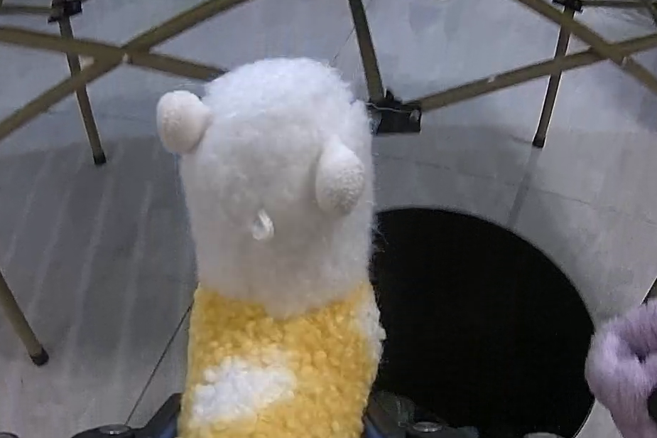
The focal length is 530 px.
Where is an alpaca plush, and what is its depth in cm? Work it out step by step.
Position in the image: (276, 298)
Edge pixels: (191, 308), (375, 300)
Span in the image = sqrt((375 - 191)^2 + (308 - 300)^2) = 184 px
True span ≈ 4.9 cm
Distance = focal length * true span / span in the image = 530 * 4.9 / 184 = 14.1 cm
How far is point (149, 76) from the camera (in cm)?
117.1
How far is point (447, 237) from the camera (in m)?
0.410
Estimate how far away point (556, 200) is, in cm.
82.6
